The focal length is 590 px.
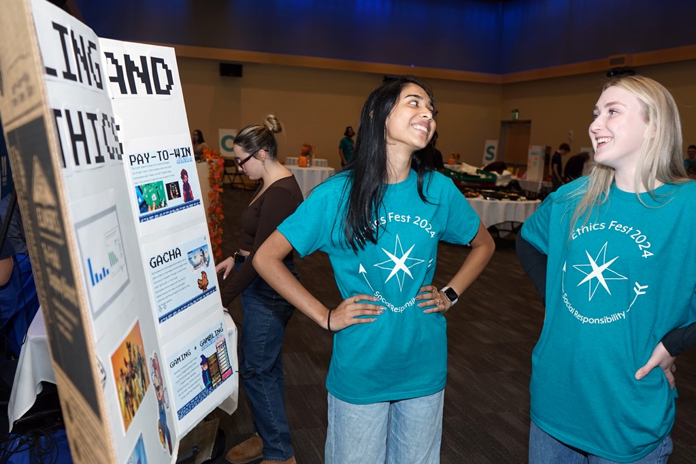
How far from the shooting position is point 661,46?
1250cm

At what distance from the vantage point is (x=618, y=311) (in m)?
1.42

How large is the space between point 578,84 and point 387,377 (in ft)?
48.3

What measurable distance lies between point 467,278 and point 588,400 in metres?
0.68

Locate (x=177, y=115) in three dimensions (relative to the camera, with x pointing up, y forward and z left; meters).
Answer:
(0.34, 1.73, 0.49)

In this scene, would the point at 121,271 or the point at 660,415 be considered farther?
the point at 660,415

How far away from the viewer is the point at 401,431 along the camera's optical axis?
6.10 feet

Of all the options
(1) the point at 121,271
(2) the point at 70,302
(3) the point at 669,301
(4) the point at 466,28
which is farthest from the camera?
(4) the point at 466,28

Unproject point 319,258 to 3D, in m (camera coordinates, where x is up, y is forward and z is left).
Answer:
(-0.35, 8.01, 0.38)

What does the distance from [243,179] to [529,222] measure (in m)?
14.3

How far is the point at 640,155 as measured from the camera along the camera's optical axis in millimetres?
1436

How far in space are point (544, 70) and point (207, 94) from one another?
8.98m

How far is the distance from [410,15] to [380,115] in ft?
53.3

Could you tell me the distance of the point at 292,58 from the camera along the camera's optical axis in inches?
629

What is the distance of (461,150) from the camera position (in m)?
18.0

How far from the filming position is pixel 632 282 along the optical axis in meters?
1.40

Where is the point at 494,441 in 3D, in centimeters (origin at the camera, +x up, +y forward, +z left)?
(-113, 320, -79)

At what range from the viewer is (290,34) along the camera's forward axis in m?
16.0

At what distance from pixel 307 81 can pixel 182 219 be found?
50.4 feet

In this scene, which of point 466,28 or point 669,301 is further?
point 466,28

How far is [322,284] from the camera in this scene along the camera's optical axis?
21.0 ft

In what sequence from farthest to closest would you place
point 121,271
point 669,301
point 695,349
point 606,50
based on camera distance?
point 606,50, point 695,349, point 669,301, point 121,271
